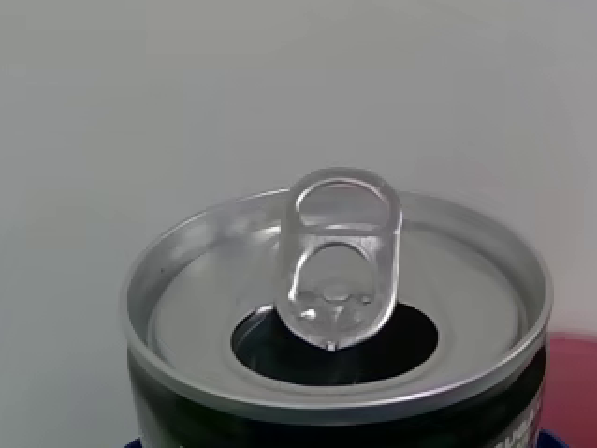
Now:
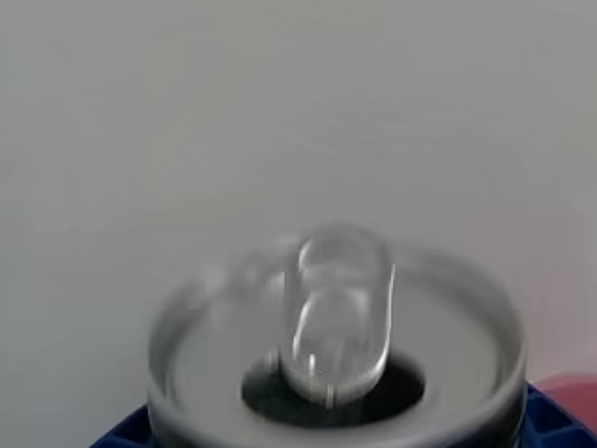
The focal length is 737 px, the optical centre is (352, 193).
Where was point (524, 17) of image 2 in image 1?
[491, 9]
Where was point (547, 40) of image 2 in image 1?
[509, 29]
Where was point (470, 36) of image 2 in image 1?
[448, 23]
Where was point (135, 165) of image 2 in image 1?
[183, 119]
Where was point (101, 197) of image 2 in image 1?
[156, 145]
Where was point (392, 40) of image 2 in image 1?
[387, 23]
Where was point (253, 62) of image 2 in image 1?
[278, 37]
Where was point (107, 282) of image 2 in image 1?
[157, 217]
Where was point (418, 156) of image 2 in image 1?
[405, 122]
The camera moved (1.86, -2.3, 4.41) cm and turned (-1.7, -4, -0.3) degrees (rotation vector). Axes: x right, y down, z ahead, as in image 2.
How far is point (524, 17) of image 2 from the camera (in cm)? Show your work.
Same point in image 1: (491, 9)
Lens distortion: small
Without the rotation = (491, 9) rotated by (1.7, 4, 0.3) degrees = (547, -17)
Parallax in y = -17 − 17 = -34 px
Pixels from centre = -17 − 193 = -210 px
Depth = (focal length × move down − pixels from centre × move ahead) / parallax = (737 × (-2.3) − (-210) × 4.41) / (-34) = (-1695.1 − (-926.1)) / (-34) = -769 / (-34) = 22.6 cm
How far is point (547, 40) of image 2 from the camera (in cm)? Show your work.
Same point in image 1: (509, 29)
Lens distortion: small
Without the rotation = (509, 29) rotated by (1.7, 4, 0.3) degrees = (566, 4)
Parallax in y = 4 − 40 = -36 px
Pixels from centre = 4 − 193 = -189 px
Depth = (focal length × move down − pixels from centre × move ahead) / parallax = (737 × (-2.3) − (-189) × 4.41) / (-36) = (-1695.1 − (-833.49)) / (-36) = -861.61 / (-36) = 23.9 cm
